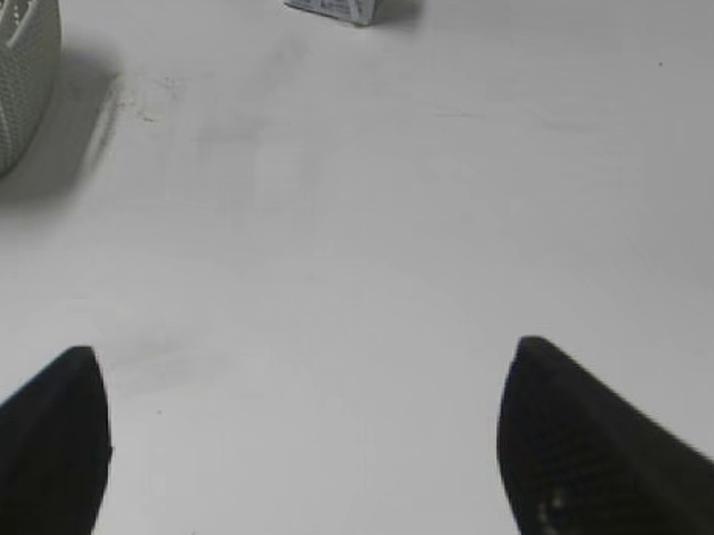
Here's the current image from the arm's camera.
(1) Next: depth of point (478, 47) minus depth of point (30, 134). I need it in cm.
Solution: 8.9 centimeters.
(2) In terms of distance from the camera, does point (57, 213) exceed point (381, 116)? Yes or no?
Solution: No.
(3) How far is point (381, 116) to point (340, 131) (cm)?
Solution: 2.9 centimeters.
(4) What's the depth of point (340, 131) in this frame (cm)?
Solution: 44.2 centimeters.
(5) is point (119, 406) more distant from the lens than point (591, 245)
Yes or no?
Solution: No.
